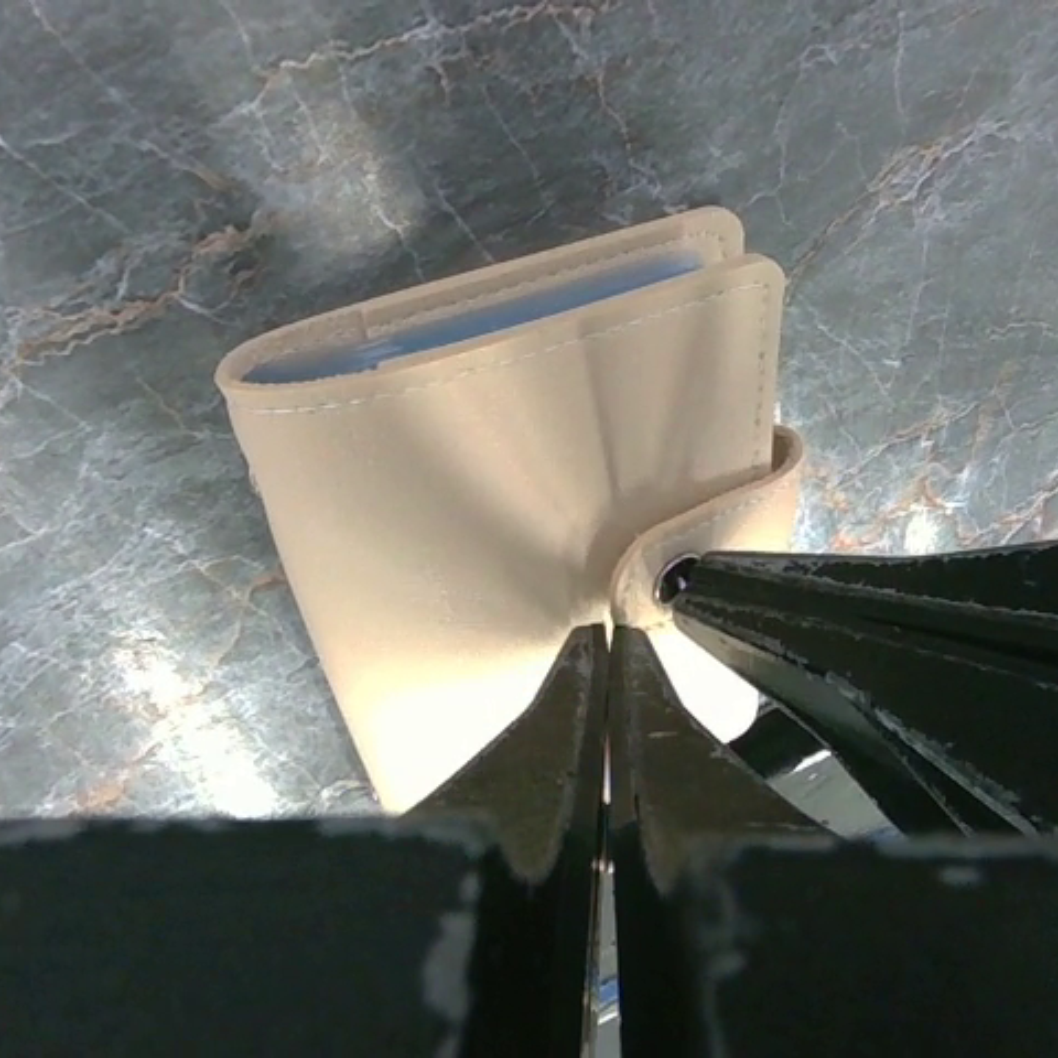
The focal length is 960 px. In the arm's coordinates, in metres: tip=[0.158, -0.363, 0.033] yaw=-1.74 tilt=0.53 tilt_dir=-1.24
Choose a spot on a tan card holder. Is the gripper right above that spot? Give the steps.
Tan card holder: pixel (492, 474)
Spot straight below the gripper: (540, 559)
Offset right in the picture ≈ -0.014 m
Offset up in the picture ≈ 0.032 m
Picture right, in the arm's axes = (cos(yaw), sin(yaw)) = (cos(-1.74), sin(-1.74)) = (-0.168, -0.986)
Picture up, in the arm's axes = (-sin(yaw), cos(yaw)) = (0.986, -0.168)
Move = offset right · picture right + offset up · picture up = -0.014 · (-0.168, -0.986) + 0.032 · (0.986, -0.168) = (0.034, 0.008) m
New position = tip + move = (0.158, -0.363) + (0.034, 0.008) = (0.192, -0.355) m
Length of the move = √(0.034² + 0.008²) = 0.035 m
Lined up (within 0.02 m)? 0.035 ≥ 0.02, so no
